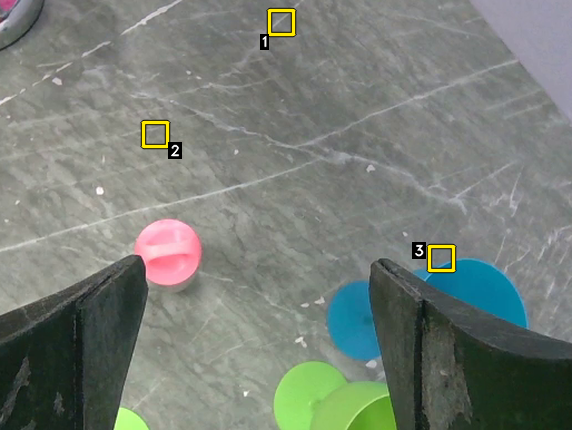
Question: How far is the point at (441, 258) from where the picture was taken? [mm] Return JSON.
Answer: {"result_mm": 458}

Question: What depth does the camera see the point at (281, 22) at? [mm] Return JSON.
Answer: {"result_mm": 467}

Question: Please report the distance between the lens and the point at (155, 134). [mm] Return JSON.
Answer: {"result_mm": 410}

